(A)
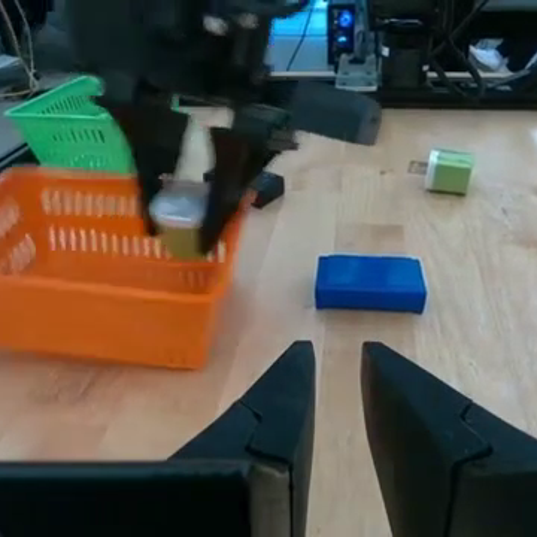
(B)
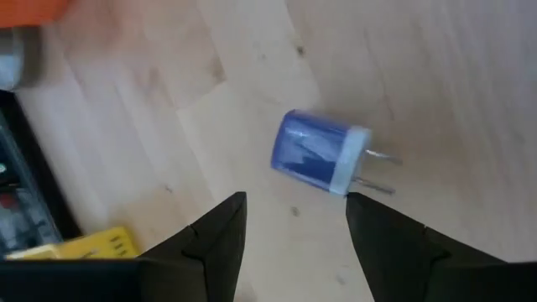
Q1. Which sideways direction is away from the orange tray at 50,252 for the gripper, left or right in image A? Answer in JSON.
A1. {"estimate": "right"}

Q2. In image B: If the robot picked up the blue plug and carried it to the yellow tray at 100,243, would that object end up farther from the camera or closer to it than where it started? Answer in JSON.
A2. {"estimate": "farther"}

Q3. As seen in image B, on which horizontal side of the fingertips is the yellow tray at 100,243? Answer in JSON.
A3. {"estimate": "left"}

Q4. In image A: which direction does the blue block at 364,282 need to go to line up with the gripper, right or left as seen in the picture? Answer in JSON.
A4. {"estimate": "left"}

